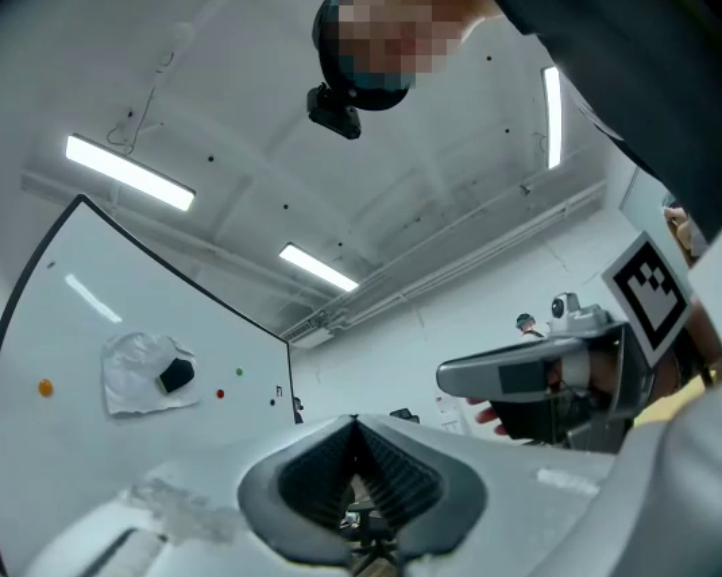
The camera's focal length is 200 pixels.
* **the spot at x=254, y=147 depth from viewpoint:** 1.87 meters
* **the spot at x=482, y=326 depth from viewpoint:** 2.93 meters
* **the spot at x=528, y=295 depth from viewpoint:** 2.71 meters
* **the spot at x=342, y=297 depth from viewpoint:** 3.51 meters
